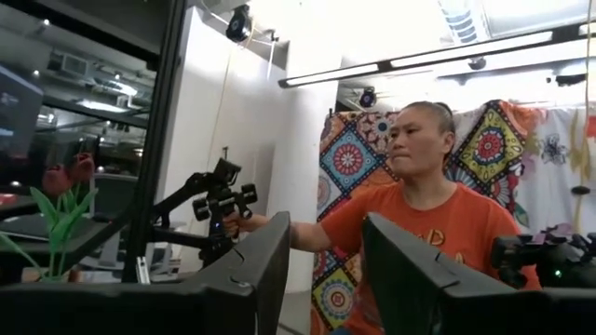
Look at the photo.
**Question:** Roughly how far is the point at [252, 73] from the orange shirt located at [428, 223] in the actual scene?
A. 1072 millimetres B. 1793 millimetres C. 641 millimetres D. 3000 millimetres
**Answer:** D

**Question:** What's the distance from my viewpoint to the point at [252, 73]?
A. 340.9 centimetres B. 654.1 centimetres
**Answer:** A

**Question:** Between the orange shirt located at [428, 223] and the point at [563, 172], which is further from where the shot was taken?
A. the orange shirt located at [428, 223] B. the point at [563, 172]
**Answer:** B

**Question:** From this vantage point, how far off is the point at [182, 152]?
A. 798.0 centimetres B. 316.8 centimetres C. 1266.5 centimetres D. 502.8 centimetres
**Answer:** B

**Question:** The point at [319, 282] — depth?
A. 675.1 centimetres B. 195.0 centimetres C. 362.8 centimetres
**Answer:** B

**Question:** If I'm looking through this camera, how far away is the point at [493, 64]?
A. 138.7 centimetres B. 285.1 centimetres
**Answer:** B

